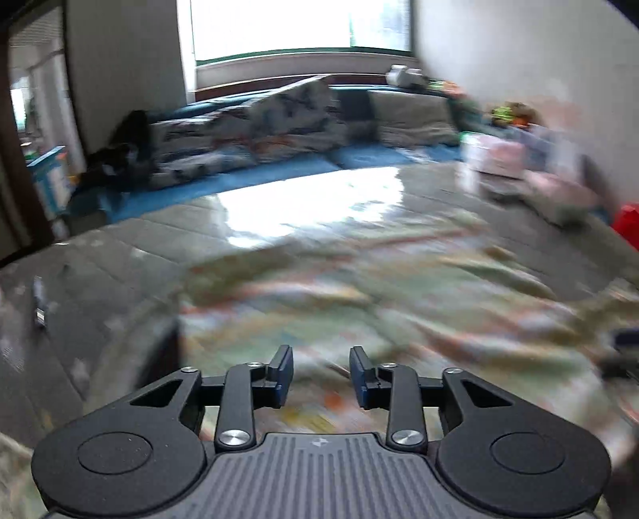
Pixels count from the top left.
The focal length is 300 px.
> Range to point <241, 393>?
I'd estimate 3.2 in.
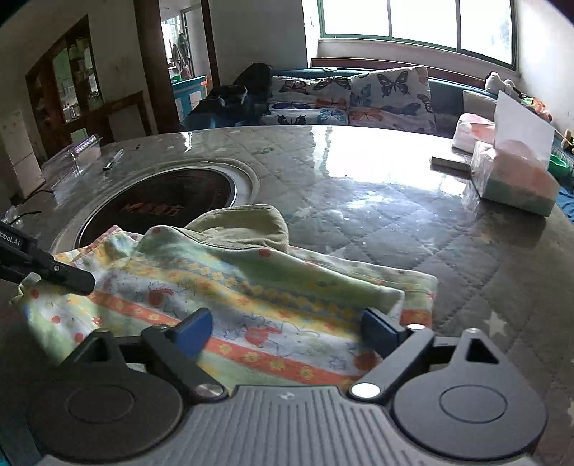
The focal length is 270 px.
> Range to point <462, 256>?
I'd estimate 8.0 in.
